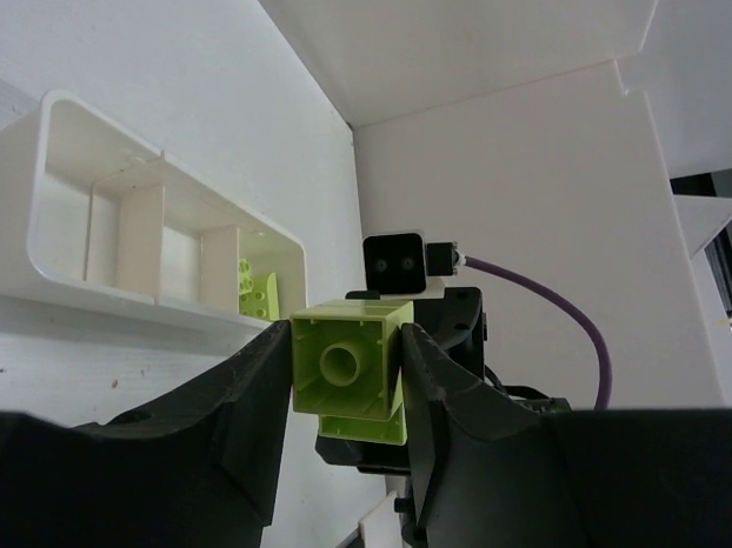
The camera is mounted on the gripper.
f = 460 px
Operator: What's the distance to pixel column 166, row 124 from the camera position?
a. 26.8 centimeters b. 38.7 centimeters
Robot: b
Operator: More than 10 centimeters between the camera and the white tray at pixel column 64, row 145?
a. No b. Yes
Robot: b
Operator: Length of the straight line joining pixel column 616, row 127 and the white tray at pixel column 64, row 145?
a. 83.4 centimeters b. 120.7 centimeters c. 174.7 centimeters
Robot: a
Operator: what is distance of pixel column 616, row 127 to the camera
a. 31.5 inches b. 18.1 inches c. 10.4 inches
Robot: a
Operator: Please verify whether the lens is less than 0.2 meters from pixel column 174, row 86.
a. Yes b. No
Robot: b
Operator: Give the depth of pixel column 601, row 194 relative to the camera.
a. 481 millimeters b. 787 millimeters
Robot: b
